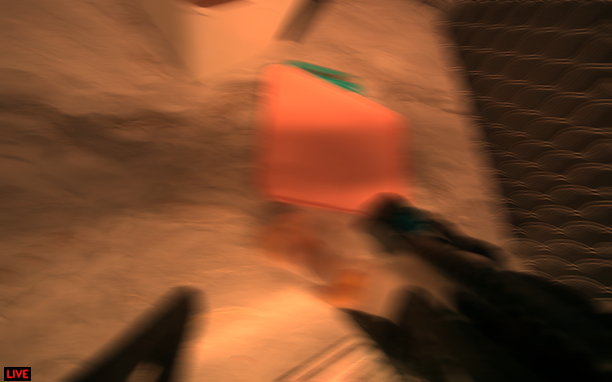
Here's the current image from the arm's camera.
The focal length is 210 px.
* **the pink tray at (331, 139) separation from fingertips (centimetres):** 32
